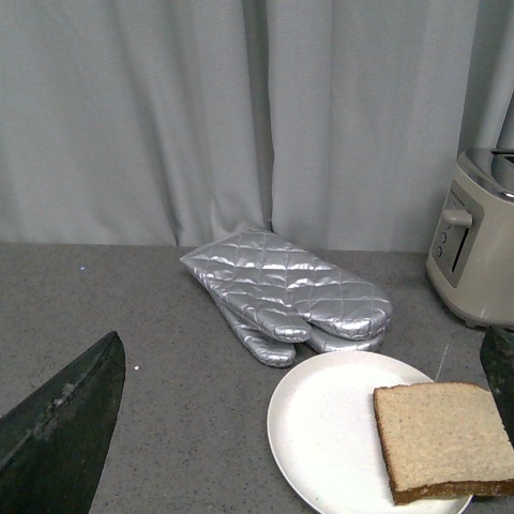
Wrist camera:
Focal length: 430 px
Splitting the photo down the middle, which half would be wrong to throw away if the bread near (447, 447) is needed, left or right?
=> right
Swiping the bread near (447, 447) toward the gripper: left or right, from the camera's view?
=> left
